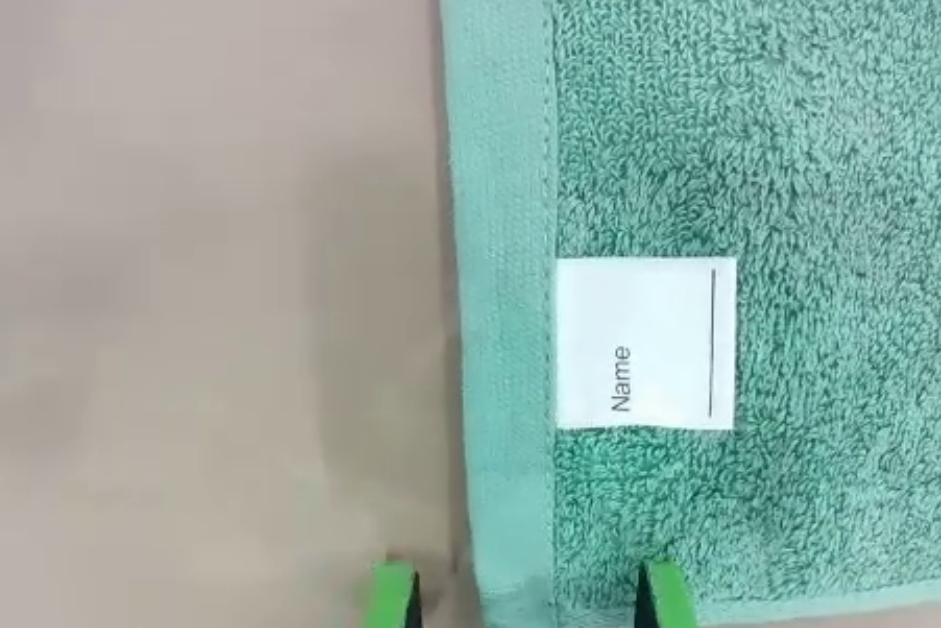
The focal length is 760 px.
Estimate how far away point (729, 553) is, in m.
0.157
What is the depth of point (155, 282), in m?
0.132
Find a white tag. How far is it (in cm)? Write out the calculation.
Pixel: (645, 326)
Opposite edges: (558, 344), (735, 344)
Span in pixels = 735 - 558 = 177 px
Physical span ≈ 3.4 cm
Distance = focal length · physical span / span in pixels = 760 · 3.4 / 177 = 14.6 cm
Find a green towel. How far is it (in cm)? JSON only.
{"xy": [896, 113], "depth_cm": 12.0}
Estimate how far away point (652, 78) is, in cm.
11.9
